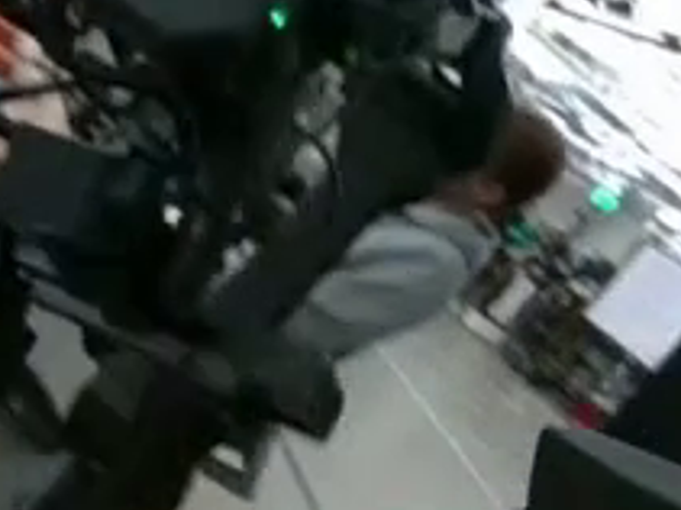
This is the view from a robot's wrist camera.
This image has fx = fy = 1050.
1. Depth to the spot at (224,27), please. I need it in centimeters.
approx. 32.8cm
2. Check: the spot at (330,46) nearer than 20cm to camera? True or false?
false
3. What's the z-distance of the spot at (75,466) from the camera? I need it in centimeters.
approx. 65.1cm
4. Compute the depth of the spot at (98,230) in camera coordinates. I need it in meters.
approx. 0.349m
